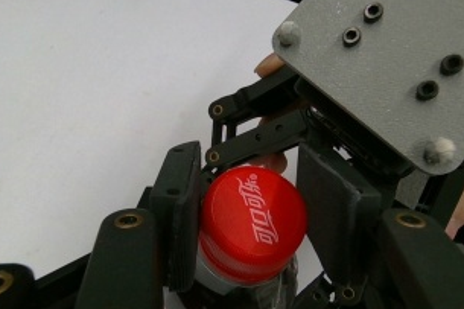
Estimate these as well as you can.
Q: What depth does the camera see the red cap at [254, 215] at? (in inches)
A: About 3.5 in.
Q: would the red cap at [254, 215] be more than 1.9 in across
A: No.
